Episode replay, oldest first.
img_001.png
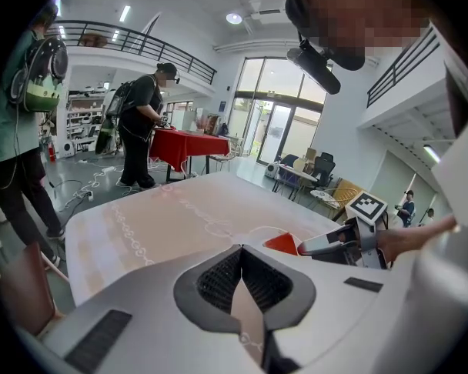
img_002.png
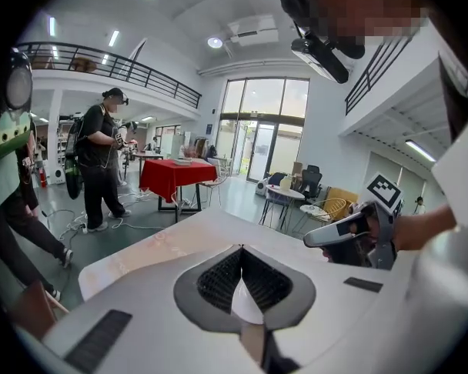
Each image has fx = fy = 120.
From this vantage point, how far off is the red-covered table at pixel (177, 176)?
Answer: 44.7 inches
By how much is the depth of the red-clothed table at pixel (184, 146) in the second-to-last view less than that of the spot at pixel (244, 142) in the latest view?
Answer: 140.4 inches
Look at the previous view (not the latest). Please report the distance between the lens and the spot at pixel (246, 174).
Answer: 118.0 inches
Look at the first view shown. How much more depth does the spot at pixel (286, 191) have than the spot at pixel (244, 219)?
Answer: 86.4 inches
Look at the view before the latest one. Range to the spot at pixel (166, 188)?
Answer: 13.9 inches
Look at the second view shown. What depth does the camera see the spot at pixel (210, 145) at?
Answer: 183.4 inches
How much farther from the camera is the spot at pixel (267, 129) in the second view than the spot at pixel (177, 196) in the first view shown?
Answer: 146.4 inches
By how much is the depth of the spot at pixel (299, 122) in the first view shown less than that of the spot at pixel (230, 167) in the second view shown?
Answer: 58.4 inches
